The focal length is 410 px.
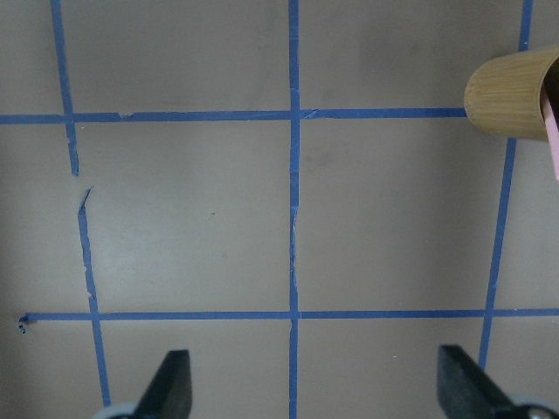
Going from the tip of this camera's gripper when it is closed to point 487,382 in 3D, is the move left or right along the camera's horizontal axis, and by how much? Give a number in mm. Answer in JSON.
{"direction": "right", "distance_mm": 48}

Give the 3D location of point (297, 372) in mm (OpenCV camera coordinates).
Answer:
(20, 206, 515)

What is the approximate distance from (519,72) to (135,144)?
376mm

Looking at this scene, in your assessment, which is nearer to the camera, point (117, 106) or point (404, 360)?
point (117, 106)

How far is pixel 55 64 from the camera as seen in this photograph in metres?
0.423

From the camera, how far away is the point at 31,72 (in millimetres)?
425

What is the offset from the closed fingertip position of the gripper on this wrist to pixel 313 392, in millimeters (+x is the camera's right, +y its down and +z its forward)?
(29, 177, 362)

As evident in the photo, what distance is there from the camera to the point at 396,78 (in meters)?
0.425

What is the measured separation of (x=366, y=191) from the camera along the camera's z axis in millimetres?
456

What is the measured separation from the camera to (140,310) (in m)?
0.494

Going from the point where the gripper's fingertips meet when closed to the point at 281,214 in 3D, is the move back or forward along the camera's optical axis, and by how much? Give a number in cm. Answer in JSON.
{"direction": "forward", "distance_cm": 30.2}

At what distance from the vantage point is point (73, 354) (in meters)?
0.510

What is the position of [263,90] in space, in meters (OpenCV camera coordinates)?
(-0.019, -0.126, 0.429)

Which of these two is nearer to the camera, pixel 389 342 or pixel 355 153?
pixel 355 153

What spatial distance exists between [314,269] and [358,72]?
0.224 metres

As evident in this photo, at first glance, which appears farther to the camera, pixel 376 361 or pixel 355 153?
pixel 376 361

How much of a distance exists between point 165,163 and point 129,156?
0.040 m

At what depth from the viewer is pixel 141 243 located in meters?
0.473

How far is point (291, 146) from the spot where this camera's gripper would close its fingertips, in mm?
310

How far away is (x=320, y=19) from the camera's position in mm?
411

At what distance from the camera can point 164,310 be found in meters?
0.494

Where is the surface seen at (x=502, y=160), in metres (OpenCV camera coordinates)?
(0.243, -0.054, 0.446)

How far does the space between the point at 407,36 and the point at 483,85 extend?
3.55 inches

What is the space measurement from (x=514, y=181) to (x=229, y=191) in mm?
319

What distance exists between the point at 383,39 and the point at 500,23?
119 millimetres
